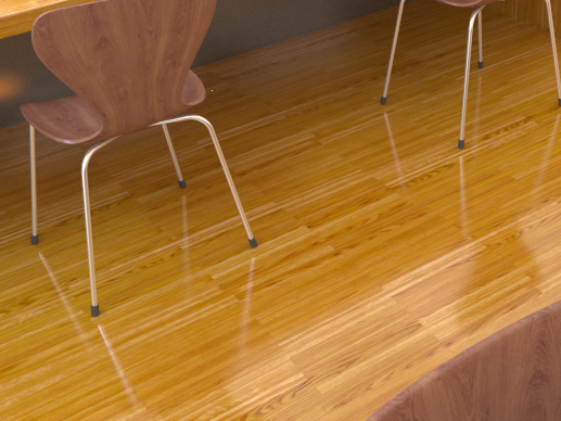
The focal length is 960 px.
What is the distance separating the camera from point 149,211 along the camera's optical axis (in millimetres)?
2542

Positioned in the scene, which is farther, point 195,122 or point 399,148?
point 195,122

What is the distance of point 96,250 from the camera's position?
7.91 ft

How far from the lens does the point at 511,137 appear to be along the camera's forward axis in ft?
8.93

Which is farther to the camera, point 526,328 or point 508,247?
point 508,247

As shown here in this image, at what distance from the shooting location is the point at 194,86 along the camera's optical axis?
2230 millimetres

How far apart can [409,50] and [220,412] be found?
176cm

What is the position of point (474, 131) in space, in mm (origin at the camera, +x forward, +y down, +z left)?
(2764, -230, -565)

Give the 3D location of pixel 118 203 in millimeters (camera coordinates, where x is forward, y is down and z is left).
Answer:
(2585, -18, 420)

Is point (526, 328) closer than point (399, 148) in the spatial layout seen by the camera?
Yes

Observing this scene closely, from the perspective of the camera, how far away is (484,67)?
3121 mm

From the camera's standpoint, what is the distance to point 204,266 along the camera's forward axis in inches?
91.2

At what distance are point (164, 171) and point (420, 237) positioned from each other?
30.4 inches

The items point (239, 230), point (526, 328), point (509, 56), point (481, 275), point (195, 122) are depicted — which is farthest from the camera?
point (509, 56)

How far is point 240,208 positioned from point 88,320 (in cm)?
43

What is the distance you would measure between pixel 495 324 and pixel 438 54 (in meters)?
1.42

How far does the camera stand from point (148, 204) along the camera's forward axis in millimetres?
2569

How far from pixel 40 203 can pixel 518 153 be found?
51.0 inches

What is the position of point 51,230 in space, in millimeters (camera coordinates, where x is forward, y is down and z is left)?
(2501, 51, 571)

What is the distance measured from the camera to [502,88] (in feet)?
9.80

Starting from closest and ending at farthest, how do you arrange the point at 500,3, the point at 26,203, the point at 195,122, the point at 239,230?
the point at 239,230 → the point at 26,203 → the point at 195,122 → the point at 500,3

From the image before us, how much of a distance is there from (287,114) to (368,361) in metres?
1.15

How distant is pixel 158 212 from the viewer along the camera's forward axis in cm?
253
